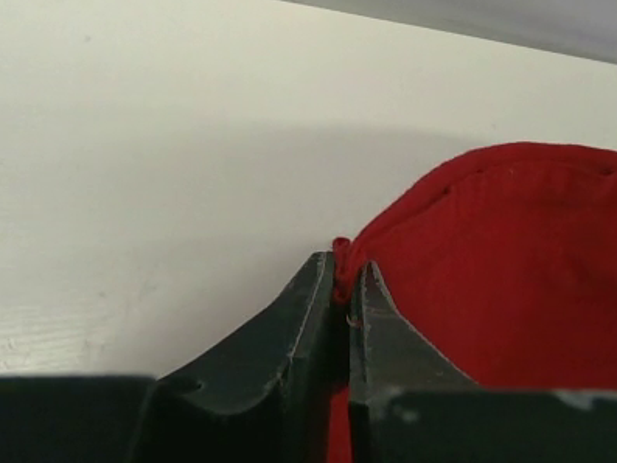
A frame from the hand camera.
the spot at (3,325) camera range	325 mm.
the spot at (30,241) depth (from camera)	341 mm.
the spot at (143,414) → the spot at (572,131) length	606 mm.
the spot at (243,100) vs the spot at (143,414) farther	The spot at (243,100).
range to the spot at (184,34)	415 mm.
